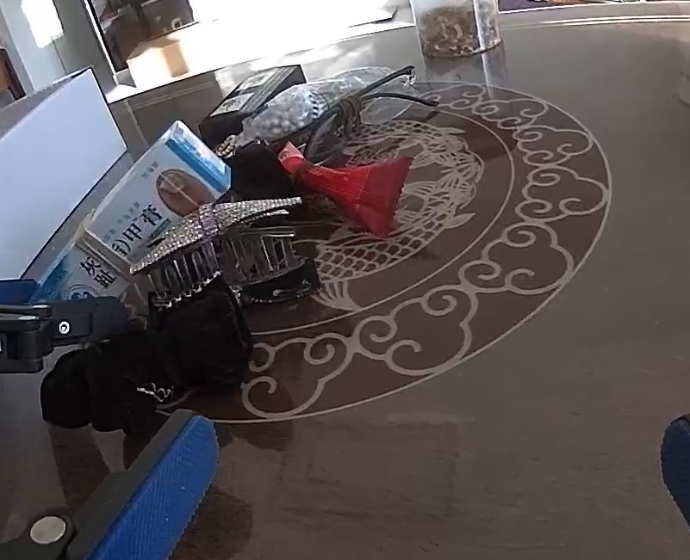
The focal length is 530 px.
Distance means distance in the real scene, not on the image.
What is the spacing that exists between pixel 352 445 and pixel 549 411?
7.3 centimetres

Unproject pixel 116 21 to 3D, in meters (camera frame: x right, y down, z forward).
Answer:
(-1.656, -1.741, 3.121)

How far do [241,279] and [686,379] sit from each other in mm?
203

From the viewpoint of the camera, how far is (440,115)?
368 millimetres

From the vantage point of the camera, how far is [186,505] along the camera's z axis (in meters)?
0.098

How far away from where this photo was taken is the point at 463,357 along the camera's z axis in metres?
0.205

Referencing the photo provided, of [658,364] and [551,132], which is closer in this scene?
[658,364]

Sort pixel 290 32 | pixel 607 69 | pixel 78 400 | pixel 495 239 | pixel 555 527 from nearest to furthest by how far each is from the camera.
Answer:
pixel 555 527 → pixel 78 400 → pixel 495 239 → pixel 607 69 → pixel 290 32

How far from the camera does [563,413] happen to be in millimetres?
172

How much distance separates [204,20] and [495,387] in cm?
335.5

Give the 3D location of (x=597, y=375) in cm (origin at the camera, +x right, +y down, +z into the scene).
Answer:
(9.2, 3.6, 17.8)

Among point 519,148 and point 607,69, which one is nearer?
point 519,148

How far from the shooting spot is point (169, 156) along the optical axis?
0.769 feet

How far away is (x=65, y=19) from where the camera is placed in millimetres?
3880

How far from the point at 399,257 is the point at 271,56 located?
47.5 cm

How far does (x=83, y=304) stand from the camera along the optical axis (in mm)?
205

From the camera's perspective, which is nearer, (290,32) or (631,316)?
(631,316)

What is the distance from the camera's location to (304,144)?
353 mm

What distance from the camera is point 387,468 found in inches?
7.06

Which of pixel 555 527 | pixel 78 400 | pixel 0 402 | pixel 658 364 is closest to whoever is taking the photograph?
pixel 555 527

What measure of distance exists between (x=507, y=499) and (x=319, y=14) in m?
3.087

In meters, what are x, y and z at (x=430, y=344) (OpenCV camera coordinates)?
(0.035, 0.027, 0.215)

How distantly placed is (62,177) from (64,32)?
480.3 cm
